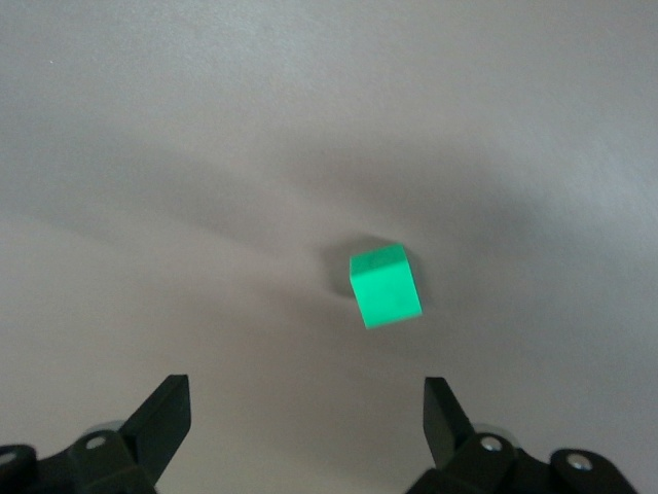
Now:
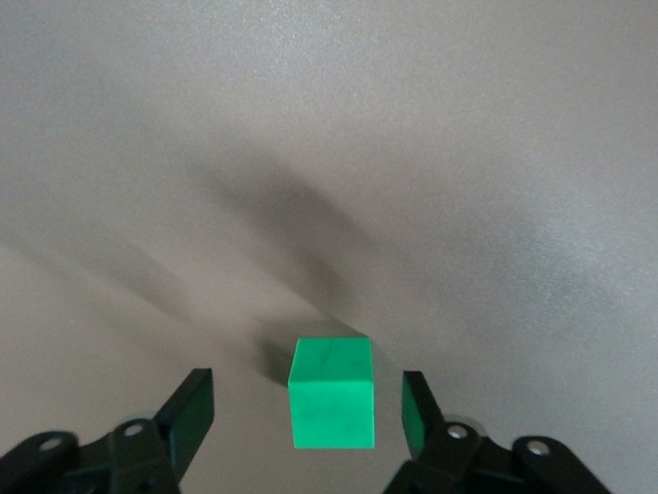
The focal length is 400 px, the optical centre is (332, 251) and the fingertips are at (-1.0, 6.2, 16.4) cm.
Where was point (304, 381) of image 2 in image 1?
[361, 273]
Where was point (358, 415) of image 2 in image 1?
[404, 290]
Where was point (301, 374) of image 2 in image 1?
[358, 270]
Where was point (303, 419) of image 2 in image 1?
[367, 303]
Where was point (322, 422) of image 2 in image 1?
[380, 300]
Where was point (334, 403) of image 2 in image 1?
[385, 286]
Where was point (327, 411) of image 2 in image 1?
[381, 291]
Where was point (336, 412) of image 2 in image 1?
[388, 290]
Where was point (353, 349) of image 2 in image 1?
[391, 251]
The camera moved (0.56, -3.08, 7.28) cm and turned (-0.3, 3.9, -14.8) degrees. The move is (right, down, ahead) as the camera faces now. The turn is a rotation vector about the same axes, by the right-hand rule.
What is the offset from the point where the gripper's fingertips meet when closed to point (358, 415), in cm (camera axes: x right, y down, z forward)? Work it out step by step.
In image 1: (404, 290)
Lens distortion: small
Corrected for the turn = (404, 290) rotated by (0.3, -3.9, 14.8) degrees = (365, 301)
Shift in y = 301 − 415 = -114 px
Pixels from centre = 301 − 251 = 50 px
Depth = (focal length × move down − pixels from centre × move ahead) / shift = (400 × (-3.08) − 50 × 7.28) / (-114) = (-1232 − 364) / (-114) = -1596 / (-114) = 14.0 cm
Right of the camera = (x − centre x) × depth / focal length = (358 − 332) × 14.0 / 400 = 0.9 cm
Down from the camera = (y − centre y) × depth / focal length = (415 − 251) × 14.0 / 400 = 5.7 cm
Offset = (right, down, depth) − fingertips = (0.9, 5.7, 14.0) − (-1.0, 6.2, 16.4) = (1.9, -0.5, -2.4) cm
If I closed now, would that point be between the fingertips? yes
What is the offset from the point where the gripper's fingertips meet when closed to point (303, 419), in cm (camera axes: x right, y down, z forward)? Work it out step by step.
In image 1: (367, 303)
Lens distortion: small
Corrected for the turn = (367, 303) rotated by (0.3, -3.9, 14.8) degrees = (326, 304)
Shift in y = 304 − 419 = -115 px
Pixels from centre = 304 − 251 = 53 px
Depth = (focal length × move down − pixels from centre × move ahead) / shift = (400 × (-3.08) − 53 × 7.28) / (-115) = (-1232 − 385.84) / (-115) = -1617.84 / (-115) = 14.1 cm
Right of the camera = (x − centre x) × depth / focal length = (303 − 332) × 14.1 / 400 = -1.0 cm
Down from the camera = (y − centre y) × depth / focal length = (419 − 251) × 14.1 / 400 = 5.9 cm
Offset = (right, down, depth) − fingertips = (-1.0, 5.9, 14.1) − (-1.0, 6.2, 16.4) = (0.0, -0.3, -2.3) cm
If I closed now, would that point be between the fingertips? yes
